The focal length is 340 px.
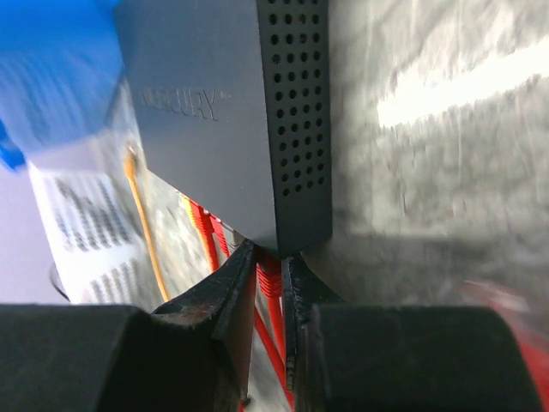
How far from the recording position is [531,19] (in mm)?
62

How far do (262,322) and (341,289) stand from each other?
7.7 cm

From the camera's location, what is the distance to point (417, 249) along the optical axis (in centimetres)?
9.8

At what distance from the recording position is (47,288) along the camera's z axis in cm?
71.3

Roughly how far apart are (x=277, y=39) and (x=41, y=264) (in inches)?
32.31

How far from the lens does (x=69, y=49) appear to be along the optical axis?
21.9 cm

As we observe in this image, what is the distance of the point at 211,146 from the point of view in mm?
132

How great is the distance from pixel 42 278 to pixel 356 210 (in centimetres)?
81.5

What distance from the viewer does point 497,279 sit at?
3.20 inches

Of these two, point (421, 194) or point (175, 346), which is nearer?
point (175, 346)

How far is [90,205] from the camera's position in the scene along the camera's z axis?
494 mm

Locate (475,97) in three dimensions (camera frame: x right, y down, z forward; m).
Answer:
(0.043, -0.024, 0.074)

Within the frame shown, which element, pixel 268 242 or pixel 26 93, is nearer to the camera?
pixel 268 242

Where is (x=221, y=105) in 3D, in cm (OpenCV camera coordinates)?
(-2.0, -3.4, 11.5)

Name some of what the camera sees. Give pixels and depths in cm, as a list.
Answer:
- red plug (269, 286): 13.9 cm
- switch (206, 112): 12.7 cm

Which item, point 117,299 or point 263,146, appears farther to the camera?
point 117,299

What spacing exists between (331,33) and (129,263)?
0.465 meters

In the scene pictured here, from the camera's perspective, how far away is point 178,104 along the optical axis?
150 millimetres
